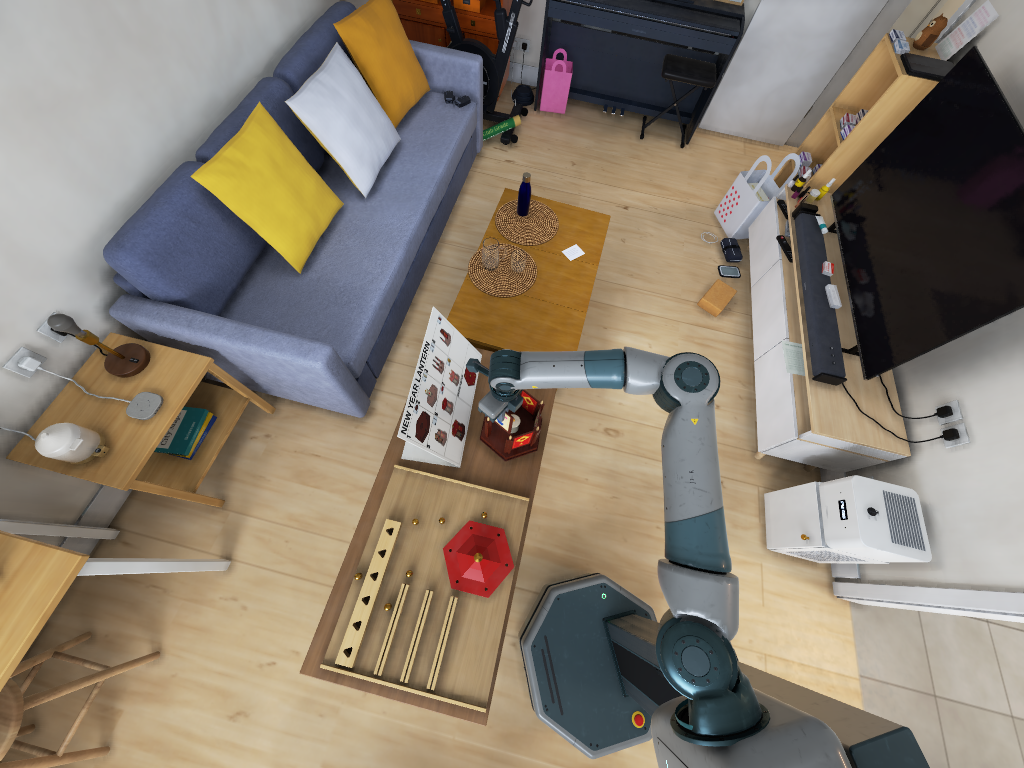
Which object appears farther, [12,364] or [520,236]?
[520,236]

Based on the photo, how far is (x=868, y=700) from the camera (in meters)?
1.676

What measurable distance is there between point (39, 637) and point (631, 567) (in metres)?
2.539

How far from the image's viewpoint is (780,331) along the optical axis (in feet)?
6.695

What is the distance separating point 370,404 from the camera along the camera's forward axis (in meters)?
2.089

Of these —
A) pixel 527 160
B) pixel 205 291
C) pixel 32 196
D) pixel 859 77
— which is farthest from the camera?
pixel 527 160

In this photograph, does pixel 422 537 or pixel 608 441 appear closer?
pixel 422 537

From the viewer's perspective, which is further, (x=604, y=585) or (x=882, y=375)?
(x=882, y=375)

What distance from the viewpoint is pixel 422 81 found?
8.170 feet

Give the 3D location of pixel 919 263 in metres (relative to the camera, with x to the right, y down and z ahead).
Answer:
(1.689, -0.499, 1.579)

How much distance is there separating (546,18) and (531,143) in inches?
30.37

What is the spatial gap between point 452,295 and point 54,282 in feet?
5.458

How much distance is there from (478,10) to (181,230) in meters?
2.726

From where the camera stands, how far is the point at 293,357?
1.487 m

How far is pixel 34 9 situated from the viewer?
45.45 inches

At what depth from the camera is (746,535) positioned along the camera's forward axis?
1936 millimetres

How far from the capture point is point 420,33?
9.841 ft

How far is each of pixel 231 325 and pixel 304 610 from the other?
4.113 ft

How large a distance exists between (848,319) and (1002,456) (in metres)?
0.829

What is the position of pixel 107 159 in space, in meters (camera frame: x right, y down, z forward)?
(-1.511, -0.839, 1.423)

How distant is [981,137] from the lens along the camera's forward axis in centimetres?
145.6

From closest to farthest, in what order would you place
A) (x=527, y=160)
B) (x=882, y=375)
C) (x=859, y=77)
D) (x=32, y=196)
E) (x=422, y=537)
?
(x=422, y=537) → (x=32, y=196) → (x=882, y=375) → (x=859, y=77) → (x=527, y=160)

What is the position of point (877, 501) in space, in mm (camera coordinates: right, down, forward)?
(1451, 466, 1512)
